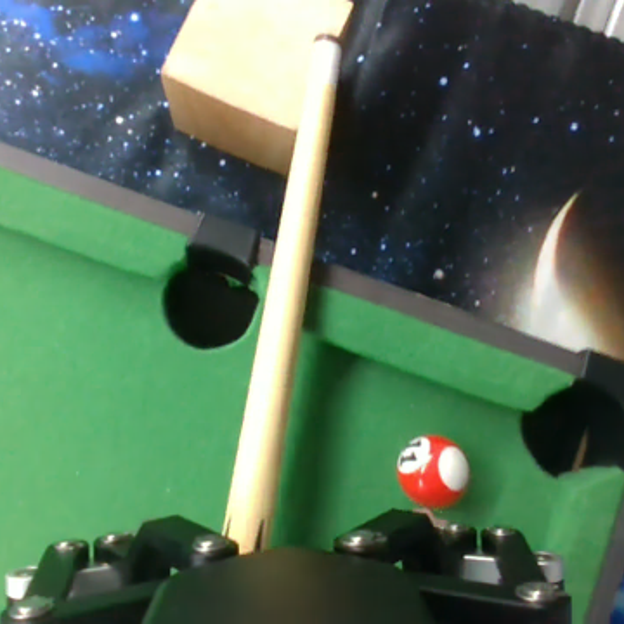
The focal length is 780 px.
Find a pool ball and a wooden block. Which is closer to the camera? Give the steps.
Pool ball: pixel (430, 468), depth: about 26.9 cm
Wooden block: pixel (238, 58), depth: about 30.5 cm
Depths: 26.9 < 30.5
Closer: pool ball
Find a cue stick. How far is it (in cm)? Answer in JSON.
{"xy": [250, 510], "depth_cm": 25.6}
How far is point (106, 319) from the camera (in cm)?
29.2
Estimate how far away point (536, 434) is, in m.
0.30
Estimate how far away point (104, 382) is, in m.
0.29
